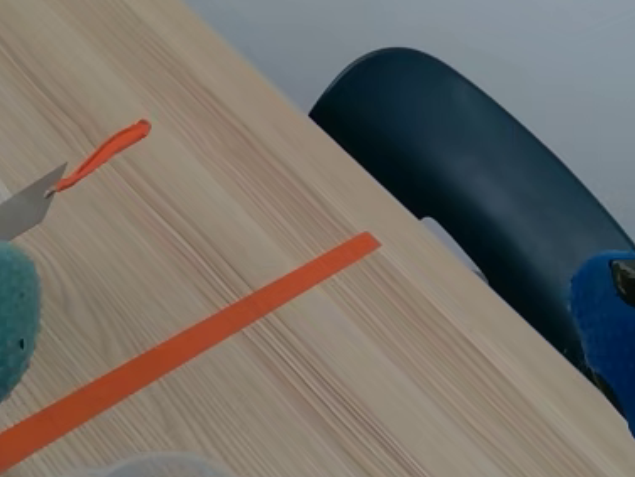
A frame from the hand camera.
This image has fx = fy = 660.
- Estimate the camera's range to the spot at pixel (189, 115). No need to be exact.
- 0.60 meters
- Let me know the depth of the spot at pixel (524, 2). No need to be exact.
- 1.18 meters
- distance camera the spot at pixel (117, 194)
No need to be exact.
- 0.51 meters
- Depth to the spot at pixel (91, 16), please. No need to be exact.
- 0.64 meters
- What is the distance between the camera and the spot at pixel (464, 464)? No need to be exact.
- 0.46 meters
